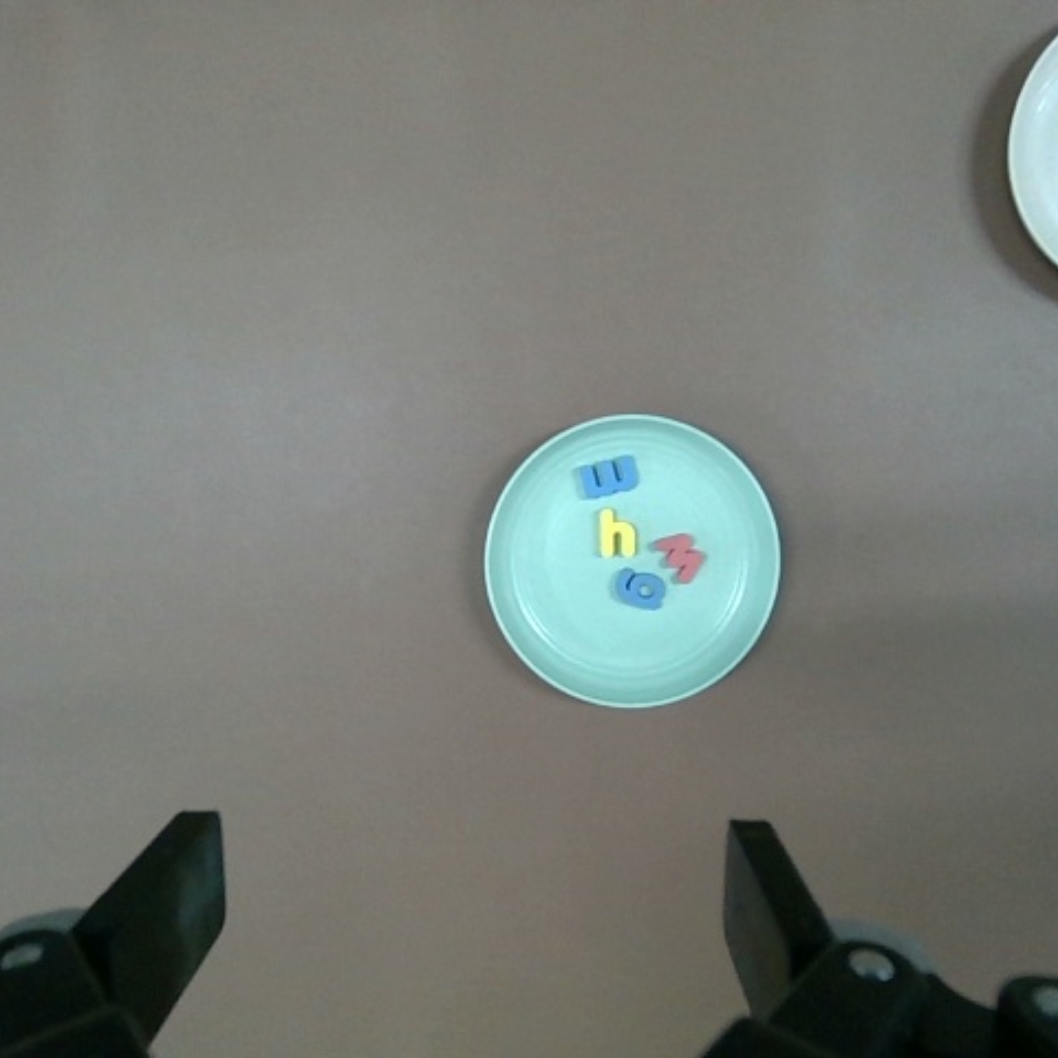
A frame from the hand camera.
Question: how wide the green plate at x=638, y=629 is? No need to be exact.
Answer: 20cm

